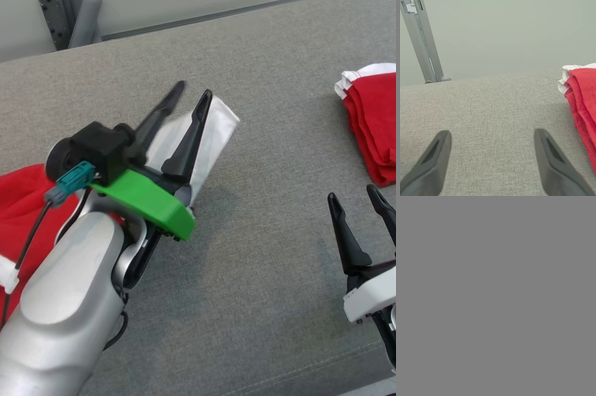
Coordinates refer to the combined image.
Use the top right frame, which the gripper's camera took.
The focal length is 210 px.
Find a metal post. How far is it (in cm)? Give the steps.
Pixel: (418, 21)
Edge pixels: (406, 27), (428, 20)
Apparent span = √((428 − 406)² + (27 − 20)²) = 23 px
Actual span ≈ 7.4 cm
Distance from the camera = focal length × actual span / apparent span = 210 × 7.4 / 23 = 67.6 cm
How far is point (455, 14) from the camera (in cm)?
66.4
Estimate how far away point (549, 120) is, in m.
0.279
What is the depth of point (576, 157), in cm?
22.7
